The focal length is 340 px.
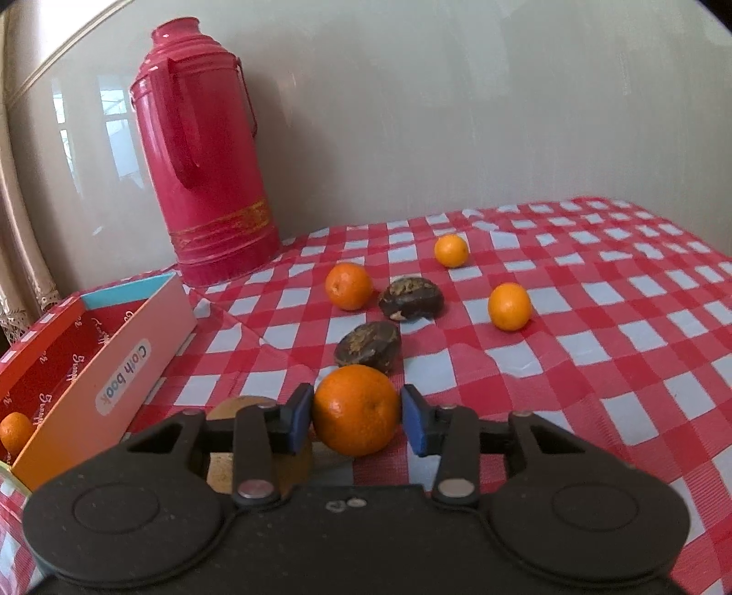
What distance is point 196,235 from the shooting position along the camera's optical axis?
1.209 ft

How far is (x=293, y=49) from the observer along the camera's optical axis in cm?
37.8

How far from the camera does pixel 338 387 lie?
0.408 feet

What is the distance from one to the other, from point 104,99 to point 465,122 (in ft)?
2.048

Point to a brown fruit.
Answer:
[223, 470]

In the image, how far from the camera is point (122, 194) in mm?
489

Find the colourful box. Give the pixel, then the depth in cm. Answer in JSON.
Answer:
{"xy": [114, 366], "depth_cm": 19.3}

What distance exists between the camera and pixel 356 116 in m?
0.429

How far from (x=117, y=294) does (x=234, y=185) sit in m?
0.185

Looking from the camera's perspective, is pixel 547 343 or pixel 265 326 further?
pixel 265 326

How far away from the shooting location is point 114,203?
49.8cm

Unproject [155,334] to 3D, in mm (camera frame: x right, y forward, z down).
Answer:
(-167, 245, 19)

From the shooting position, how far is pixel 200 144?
31.8 cm

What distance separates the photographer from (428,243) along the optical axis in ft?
1.161

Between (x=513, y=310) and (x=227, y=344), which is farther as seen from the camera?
(x=227, y=344)

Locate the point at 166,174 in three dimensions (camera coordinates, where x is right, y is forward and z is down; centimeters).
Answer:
(-22.5, 33.1, -16.0)

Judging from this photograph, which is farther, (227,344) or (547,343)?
(227,344)

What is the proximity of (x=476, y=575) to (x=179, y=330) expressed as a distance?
305 millimetres

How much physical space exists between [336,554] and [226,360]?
23.4 centimetres

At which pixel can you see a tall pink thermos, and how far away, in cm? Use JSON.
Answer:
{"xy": [206, 160], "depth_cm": 33.0}
